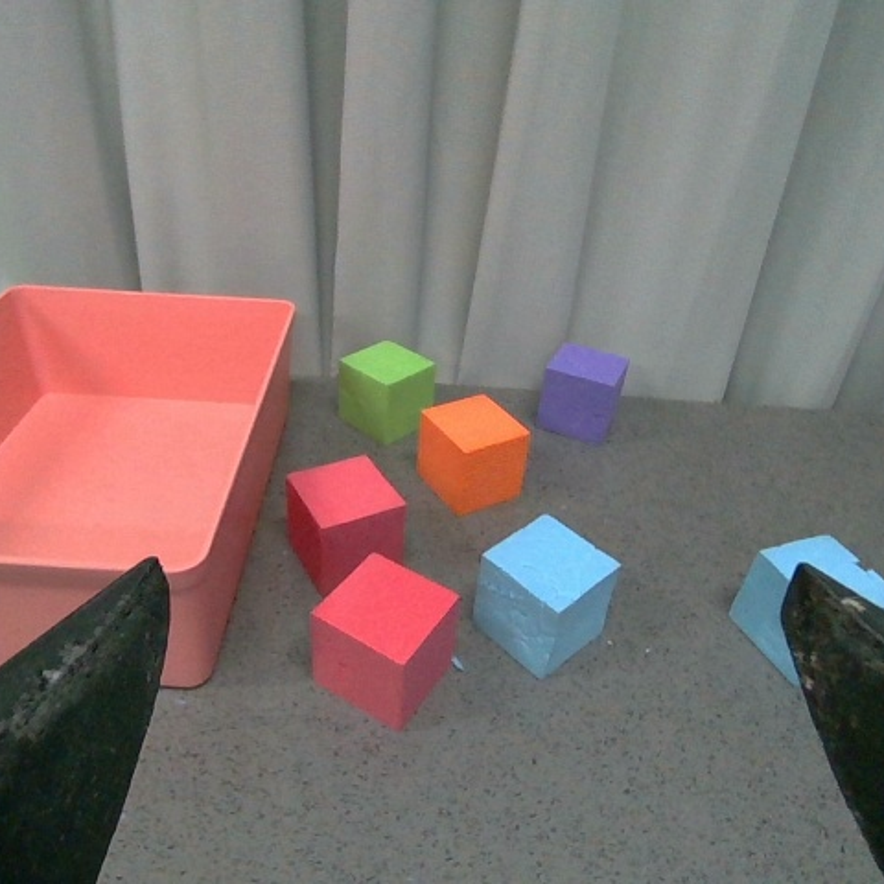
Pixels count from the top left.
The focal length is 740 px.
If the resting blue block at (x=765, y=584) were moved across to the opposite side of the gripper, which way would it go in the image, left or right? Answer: left
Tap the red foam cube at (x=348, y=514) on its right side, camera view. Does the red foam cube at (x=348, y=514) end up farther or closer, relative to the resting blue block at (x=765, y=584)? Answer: farther
